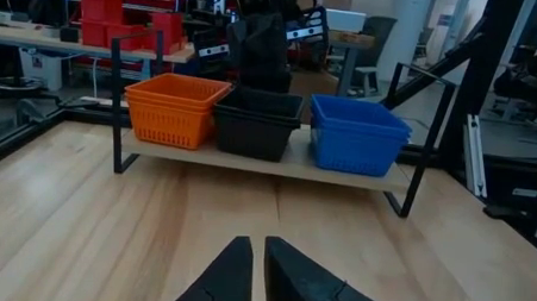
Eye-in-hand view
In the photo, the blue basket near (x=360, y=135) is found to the right of the gripper.
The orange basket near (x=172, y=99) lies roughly 16 inches from the fingertips.
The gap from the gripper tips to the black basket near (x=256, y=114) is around 16 inches.
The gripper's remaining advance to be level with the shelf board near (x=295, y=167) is 16 inches.
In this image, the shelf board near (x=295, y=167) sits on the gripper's right.
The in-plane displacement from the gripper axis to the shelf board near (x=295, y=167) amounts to 3 inches to the right and 4 inches down.
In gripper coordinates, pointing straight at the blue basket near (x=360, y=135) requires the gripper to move down.
